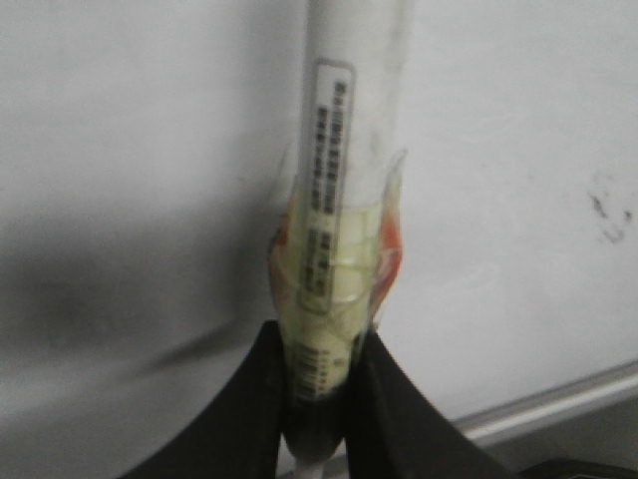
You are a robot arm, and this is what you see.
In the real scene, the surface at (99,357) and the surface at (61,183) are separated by 2.0 inches, point to point.
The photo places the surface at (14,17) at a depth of 3.3 inches.
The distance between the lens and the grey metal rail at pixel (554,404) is 7.7 inches.
